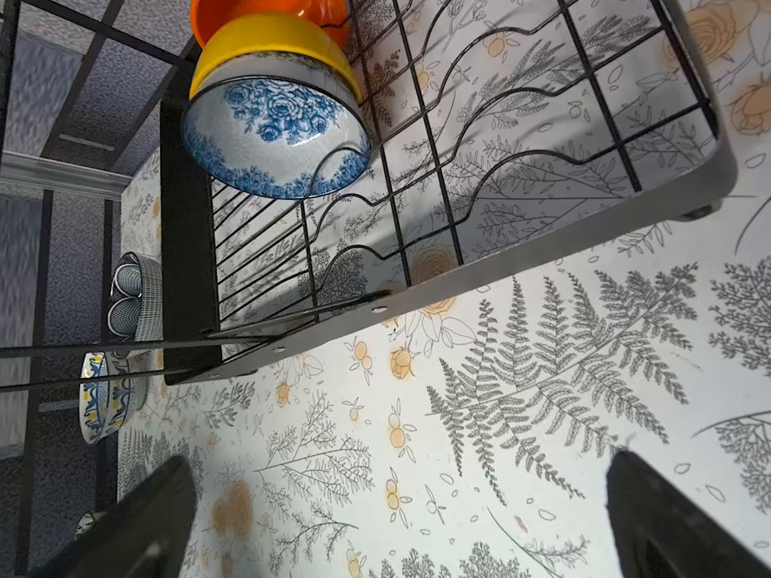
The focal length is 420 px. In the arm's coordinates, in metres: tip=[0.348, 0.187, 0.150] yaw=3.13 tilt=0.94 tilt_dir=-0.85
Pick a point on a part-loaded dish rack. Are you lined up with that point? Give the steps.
Part-loaded dish rack: at (542, 105)
Going straight down, the gripper lands at: (600, 398)
Offset right in the picture ~ -0.017 m
Offset up in the picture ~ 0.142 m
Picture right, in the arm's axes = (cos(yaw), sin(yaw)) = (cos(3.13), sin(3.13)) = (-1.000, 0.012)
Picture up, in the arm's axes = (-sin(yaw), cos(yaw)) = (-0.012, -1.000)
Move = offset right * picture right + offset up * picture up = -0.017 * (-1.000, 0.012) + 0.142 * (-0.012, -1.000) = (0.015, -0.142) m
New position = tip + move = (0.348, 0.187) + (0.015, -0.142) = (0.363, 0.045) m
Distance to move = sqrt(0.015**2 + (-0.142)**2) = 0.143 m
Lined up (within 0.02 m)? 0.143 >= 0.02, so no
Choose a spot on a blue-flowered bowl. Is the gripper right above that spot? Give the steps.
Blue-flowered bowl: at (274, 126)
Going straight down, the gripper lands at: (600, 398)
Offset right in the picture ~ -0.203 m
Offset up in the picture ~ 0.169 m
Picture right, in the arm's axes = (cos(yaw), sin(yaw)) = (cos(3.13), sin(3.13)) = (-1.000, 0.012)
Picture up, in the arm's axes = (-sin(yaw), cos(yaw)) = (-0.012, -1.000)
Move = offset right * picture right + offset up * picture up = -0.203 * (-1.000, 0.012) + 0.169 * (-0.012, -1.000) = (0.201, -0.171) m
New position = tip + move = (0.348, 0.187) + (0.201, -0.171) = (0.549, 0.016) m
Distance to move = sqrt(0.201**2 + (-0.171)**2) = 0.264 m
Lined up (within 0.02 m)? 0.264 >= 0.02, so no
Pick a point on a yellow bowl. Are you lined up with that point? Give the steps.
Yellow bowl: at (269, 30)
Going straight down, the gripper lands at: (600, 398)
Offset right in the picture ~ -0.136 m
Offset up in the picture ~ 0.188 m
Picture right, in the arm's axes = (cos(yaw), sin(yaw)) = (cos(3.13), sin(3.13)) = (-1.000, 0.012)
Picture up, in the arm's axes = (-sin(yaw), cos(yaw)) = (-0.012, -1.000)
Move = offset right * picture right + offset up * picture up = -0.136 * (-1.000, 0.012) + 0.188 * (-0.012, -1.000) = (0.134, -0.190) m
New position = tip + move = (0.348, 0.187) + (0.134, -0.190) = (0.482, -0.003) m
Distance to move = sqrt(0.134**2 + (-0.190)**2) = 0.232 m
Lined up (within 0.02 m)? 0.232 >= 0.02, so no
